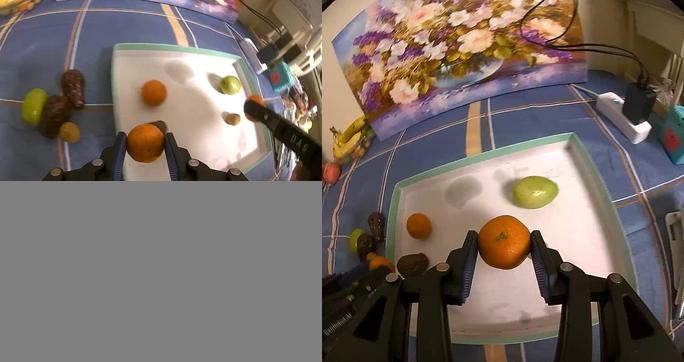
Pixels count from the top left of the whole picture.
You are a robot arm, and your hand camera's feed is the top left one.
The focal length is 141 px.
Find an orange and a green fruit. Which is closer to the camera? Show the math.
Orange: at (145, 147), depth ≈ 11.1 cm
Green fruit: at (230, 85), depth ≈ 21.8 cm
Comparison: 11.1 < 21.8
Closer: orange
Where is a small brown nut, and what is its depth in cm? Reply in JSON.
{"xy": [233, 119], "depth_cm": 20.9}
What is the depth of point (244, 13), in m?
0.425
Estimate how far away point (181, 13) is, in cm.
32.8
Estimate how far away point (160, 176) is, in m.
0.166
